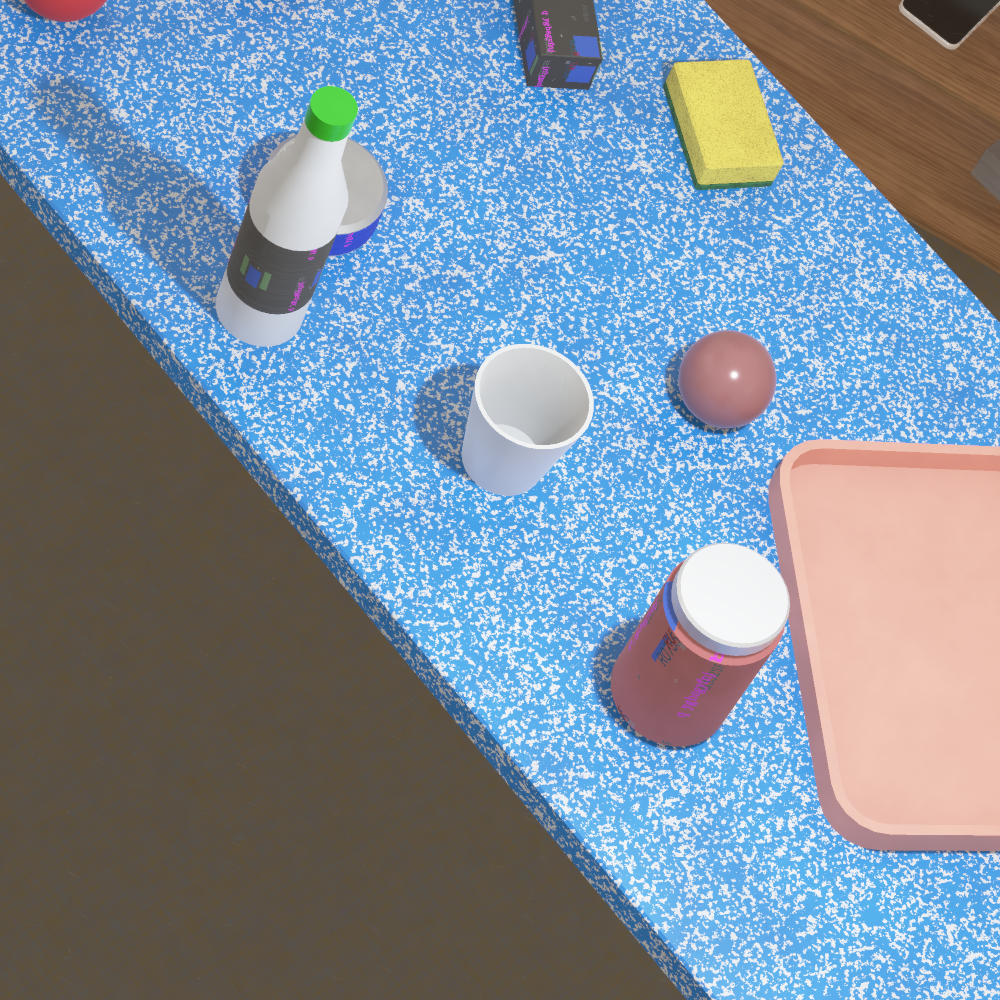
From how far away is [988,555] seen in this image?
2365 mm

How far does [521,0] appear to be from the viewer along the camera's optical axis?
97.88 inches

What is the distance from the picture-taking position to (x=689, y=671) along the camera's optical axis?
214.1 centimetres

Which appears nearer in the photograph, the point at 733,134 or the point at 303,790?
the point at 733,134

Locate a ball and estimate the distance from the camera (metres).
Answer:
(727, 379), 2.311 metres

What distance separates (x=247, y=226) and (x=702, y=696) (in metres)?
0.419

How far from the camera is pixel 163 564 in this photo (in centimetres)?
329.2

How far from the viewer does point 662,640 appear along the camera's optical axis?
2.143 m

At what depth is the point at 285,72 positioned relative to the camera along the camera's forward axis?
7.939 feet

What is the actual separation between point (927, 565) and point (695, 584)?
281 mm

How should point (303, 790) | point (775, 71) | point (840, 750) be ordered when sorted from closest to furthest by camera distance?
1. point (840, 750)
2. point (303, 790)
3. point (775, 71)

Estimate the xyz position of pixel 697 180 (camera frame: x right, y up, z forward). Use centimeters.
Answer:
(14.1, 22.7, 245.6)

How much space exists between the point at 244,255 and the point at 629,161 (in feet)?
1.158

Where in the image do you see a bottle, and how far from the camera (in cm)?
[289,227], 218.4 cm

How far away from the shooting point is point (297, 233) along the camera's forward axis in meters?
2.188

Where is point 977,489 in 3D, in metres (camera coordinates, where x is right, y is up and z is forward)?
(0.331, 0.007, 2.391)

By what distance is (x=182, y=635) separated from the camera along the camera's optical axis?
3.259m

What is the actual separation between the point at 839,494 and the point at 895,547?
0.053 meters
